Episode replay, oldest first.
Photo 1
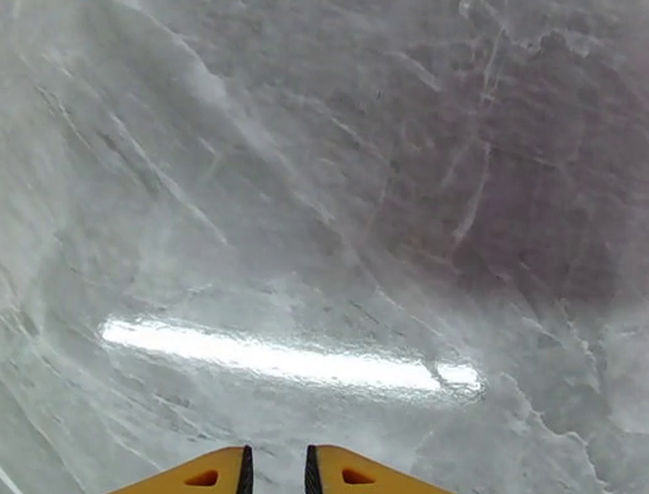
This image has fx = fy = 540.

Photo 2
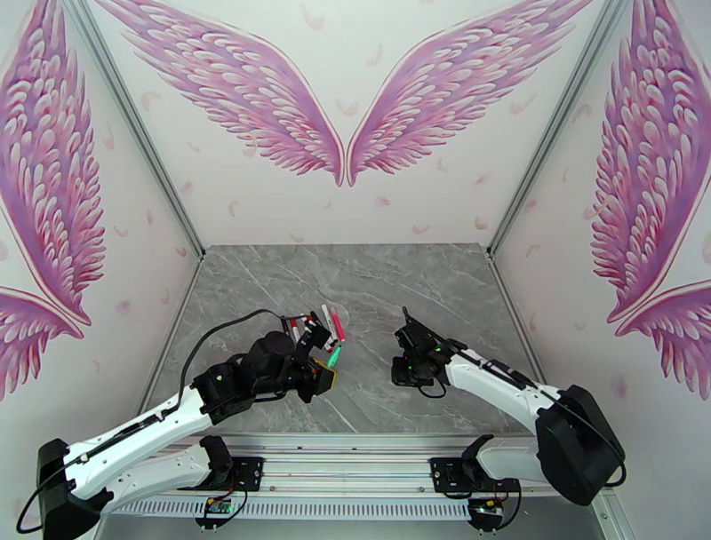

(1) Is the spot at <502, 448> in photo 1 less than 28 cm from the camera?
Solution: yep
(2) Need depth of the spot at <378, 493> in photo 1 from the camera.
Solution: Approximately 7.5 cm.
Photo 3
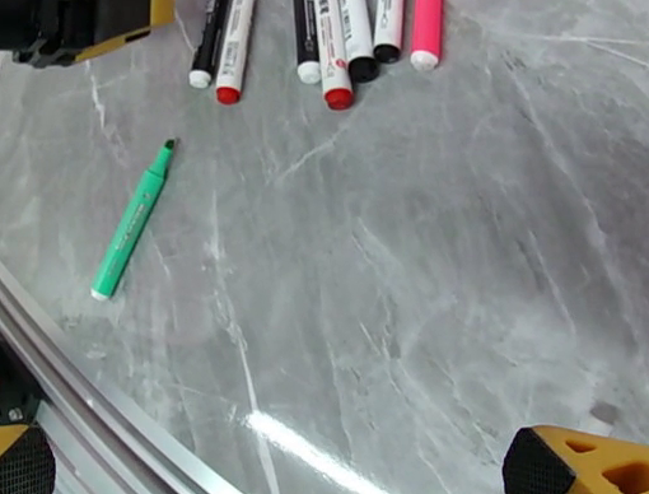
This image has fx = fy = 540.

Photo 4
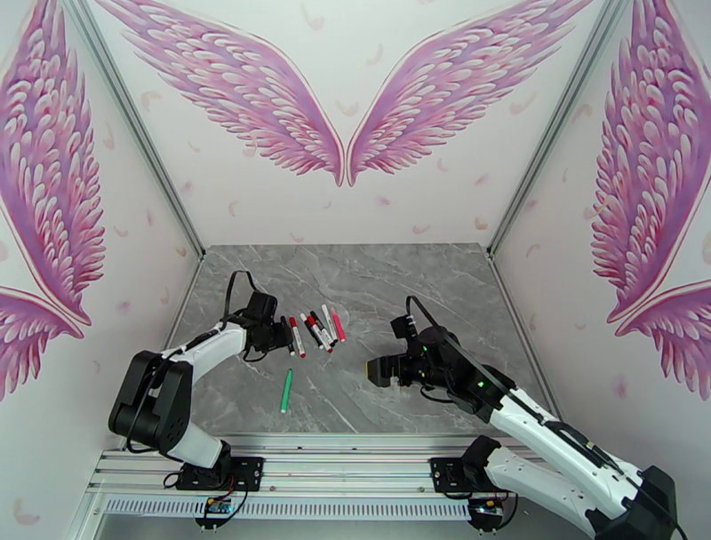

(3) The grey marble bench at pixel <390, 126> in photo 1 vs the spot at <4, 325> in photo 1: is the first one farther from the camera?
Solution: nope
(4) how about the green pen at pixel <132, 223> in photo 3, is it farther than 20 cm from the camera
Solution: yep
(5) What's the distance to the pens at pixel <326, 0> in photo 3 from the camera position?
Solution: The camera is 30.2 cm from the pens at pixel <326, 0> in photo 3.
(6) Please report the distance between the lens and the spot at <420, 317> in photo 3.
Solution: It's roughly 25.9 cm from the lens.
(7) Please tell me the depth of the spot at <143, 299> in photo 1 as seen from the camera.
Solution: Close to 16.4 cm.
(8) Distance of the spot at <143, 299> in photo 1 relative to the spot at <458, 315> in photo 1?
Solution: It comes to 9.6 cm.
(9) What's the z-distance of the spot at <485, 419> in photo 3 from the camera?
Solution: 23.4 cm, roughly.
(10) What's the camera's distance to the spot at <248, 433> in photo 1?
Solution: Somewhere near 16.8 cm.
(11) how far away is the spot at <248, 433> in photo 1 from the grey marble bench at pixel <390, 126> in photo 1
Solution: ~10.5 cm
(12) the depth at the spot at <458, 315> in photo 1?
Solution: I'd estimate 14.7 cm.
